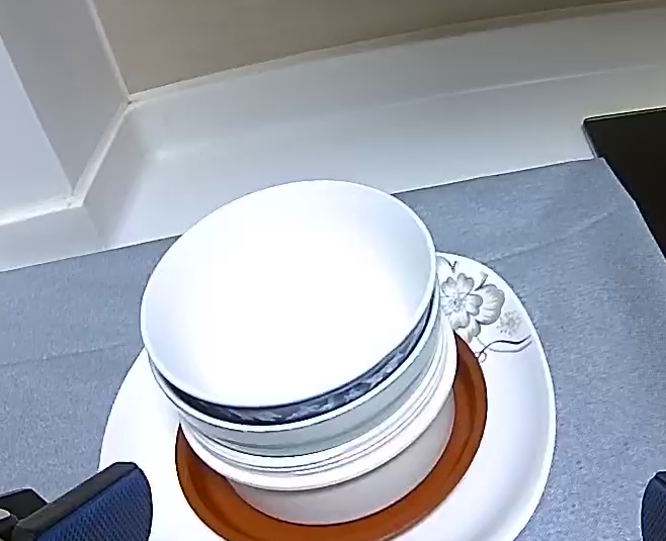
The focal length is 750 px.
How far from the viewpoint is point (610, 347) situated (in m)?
0.363

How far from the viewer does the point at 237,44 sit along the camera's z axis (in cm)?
60.4

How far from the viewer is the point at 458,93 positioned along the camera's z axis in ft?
1.984

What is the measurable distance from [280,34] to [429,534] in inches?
17.24

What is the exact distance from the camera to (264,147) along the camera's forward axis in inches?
24.32

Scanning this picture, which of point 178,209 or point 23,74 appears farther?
point 178,209

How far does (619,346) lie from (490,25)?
320mm

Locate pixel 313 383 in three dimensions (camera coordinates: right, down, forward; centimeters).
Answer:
(-0.7, 4.0, 26.4)

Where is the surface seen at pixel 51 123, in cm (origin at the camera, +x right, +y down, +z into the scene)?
(-20.0, -10.4, 50.2)

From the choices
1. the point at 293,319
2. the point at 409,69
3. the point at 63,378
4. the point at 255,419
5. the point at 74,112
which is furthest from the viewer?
the point at 409,69

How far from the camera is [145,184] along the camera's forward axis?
2.030 feet

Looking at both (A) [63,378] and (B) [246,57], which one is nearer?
(A) [63,378]

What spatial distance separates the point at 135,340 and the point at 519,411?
253mm

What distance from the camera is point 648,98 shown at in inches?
21.39

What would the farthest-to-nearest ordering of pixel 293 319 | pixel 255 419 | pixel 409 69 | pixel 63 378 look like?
pixel 409 69 → pixel 63 378 → pixel 293 319 → pixel 255 419

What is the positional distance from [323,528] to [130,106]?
1.450 feet

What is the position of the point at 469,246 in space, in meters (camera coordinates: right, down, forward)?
(0.082, -0.015, 0.451)

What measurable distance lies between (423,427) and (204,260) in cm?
11.2

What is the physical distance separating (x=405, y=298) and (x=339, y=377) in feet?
0.125

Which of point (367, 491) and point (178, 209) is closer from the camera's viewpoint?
point (367, 491)

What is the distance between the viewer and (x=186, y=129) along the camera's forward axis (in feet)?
2.091

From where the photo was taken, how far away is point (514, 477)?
28.7 centimetres

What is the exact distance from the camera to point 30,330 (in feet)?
1.594
